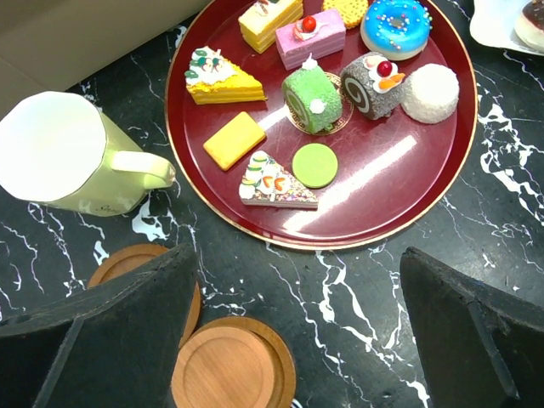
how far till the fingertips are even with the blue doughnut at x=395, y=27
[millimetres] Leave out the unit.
281

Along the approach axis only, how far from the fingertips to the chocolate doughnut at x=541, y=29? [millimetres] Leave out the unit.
281

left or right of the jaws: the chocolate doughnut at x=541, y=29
right

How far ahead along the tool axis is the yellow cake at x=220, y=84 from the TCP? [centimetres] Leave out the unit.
22.9

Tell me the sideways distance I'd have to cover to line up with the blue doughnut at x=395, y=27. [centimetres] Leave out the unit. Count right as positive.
9.3

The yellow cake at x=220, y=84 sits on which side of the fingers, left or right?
left

